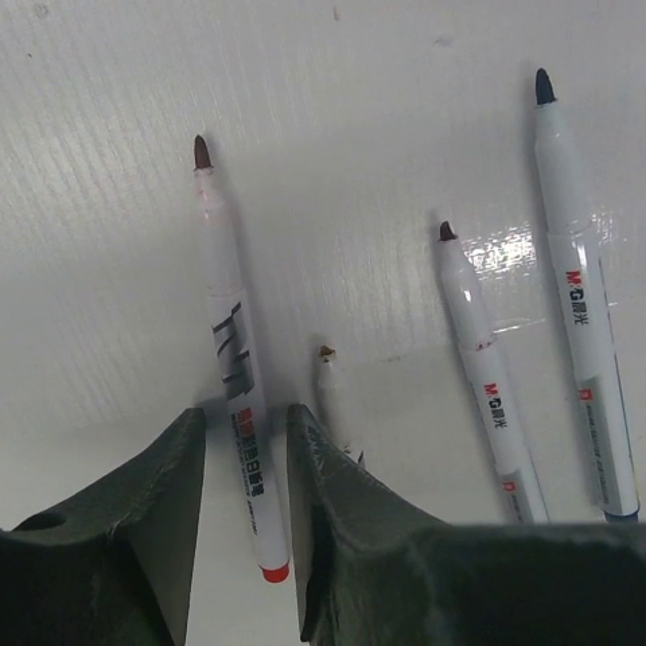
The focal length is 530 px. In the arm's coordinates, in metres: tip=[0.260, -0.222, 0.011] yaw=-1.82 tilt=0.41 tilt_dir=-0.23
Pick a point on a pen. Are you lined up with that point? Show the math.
Pen: at (573, 242)
Spot straight below the gripper: (245, 415)
Offset right in the picture ≈ 0.077 m
Offset up in the picture ≈ 0.053 m
Picture right, in the arm's axes = (cos(yaw), sin(yaw)) = (cos(-1.82), sin(-1.82)) = (-0.247, -0.969)
Picture up, in the arm's axes = (-sin(yaw), cos(yaw)) = (0.969, -0.247)
Move = offset right · picture right + offset up · picture up = 0.077 · (-0.247, -0.969) + 0.053 · (0.969, -0.247) = (0.032, -0.088) m
Target = tip + move = (0.260, -0.222) + (0.032, -0.088) = (0.292, -0.310) m
Distance to move = √(0.032² + (-0.088)²) = 0.094 m
Lined up (within 0.02 m)? 0.094 ≥ 0.02, so no
